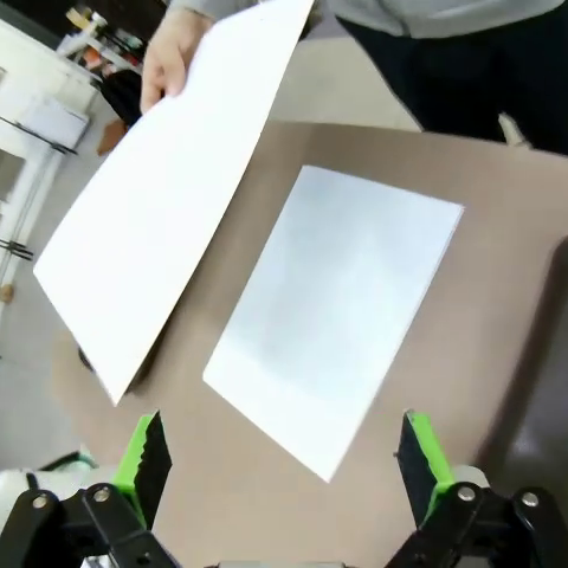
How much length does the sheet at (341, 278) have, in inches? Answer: Around 11.7 in.
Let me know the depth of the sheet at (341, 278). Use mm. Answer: Around 445 mm.
